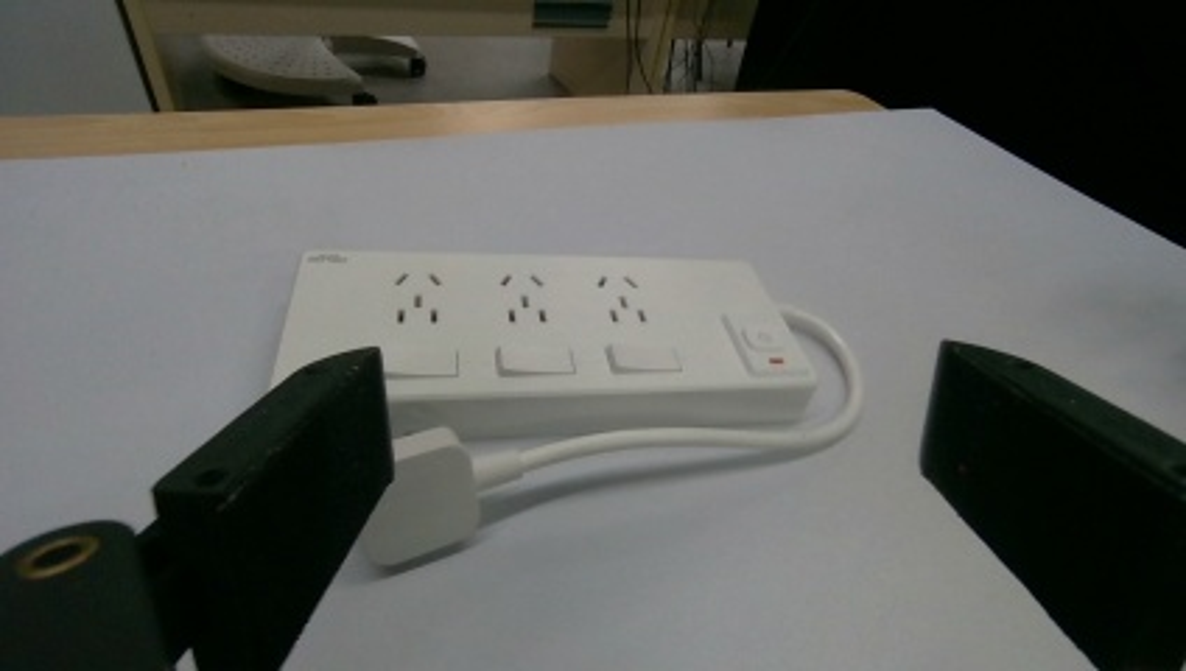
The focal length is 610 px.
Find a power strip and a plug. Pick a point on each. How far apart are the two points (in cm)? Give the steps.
Power strip: at (541, 345), depth ≈ 24.2 cm
Plug: at (426, 513), depth ≈ 18.8 cm
Difference across the image ≈ 6.0 cm
Depth difference = 24.2 − 18.8 = 5.4 cm
Straight-line distance = √(difference across the image² + depth difference²) = √(6.0² + 5.4²) = 8.1 cm
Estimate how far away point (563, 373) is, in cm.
23.3
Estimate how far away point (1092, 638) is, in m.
0.069
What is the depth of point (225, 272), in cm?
27.9
